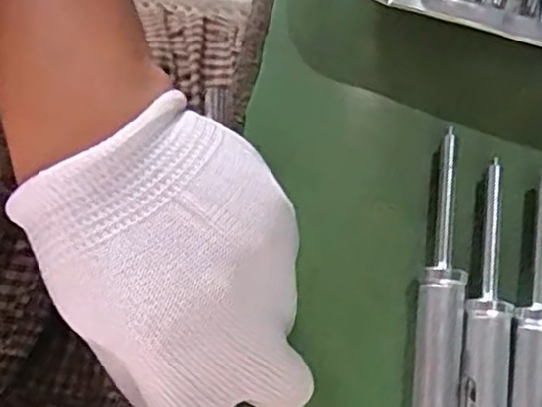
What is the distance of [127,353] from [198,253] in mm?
39

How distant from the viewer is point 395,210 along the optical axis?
0.936ft

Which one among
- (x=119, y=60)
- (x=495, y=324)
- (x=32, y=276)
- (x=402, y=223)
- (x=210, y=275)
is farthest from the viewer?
(x=32, y=276)

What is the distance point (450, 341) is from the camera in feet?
0.854

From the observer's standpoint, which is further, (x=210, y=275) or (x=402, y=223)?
(x=402, y=223)

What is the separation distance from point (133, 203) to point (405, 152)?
0.428 feet

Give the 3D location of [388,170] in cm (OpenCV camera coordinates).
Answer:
(5.0, -1.4, 28.9)

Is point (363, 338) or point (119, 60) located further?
point (363, 338)

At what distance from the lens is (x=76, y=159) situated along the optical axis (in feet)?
0.678

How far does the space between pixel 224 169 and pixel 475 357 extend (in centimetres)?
12.4

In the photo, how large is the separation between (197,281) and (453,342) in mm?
114

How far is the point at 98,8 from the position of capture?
24.5 cm

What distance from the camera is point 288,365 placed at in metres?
0.224

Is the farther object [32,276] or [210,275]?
[32,276]

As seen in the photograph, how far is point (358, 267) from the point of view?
0.281m

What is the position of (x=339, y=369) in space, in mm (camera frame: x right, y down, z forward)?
(27, 67, 268)

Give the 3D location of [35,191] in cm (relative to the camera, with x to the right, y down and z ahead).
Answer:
(-7.3, -0.4, 21.0)

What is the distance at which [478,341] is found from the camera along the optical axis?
0.258 metres

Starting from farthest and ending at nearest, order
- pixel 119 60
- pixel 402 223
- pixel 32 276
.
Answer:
pixel 32 276 → pixel 402 223 → pixel 119 60

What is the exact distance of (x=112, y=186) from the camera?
0.208 meters

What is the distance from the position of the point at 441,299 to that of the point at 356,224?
1.91 inches

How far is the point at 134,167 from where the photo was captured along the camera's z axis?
21.0 centimetres

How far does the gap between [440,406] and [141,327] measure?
12.3 cm
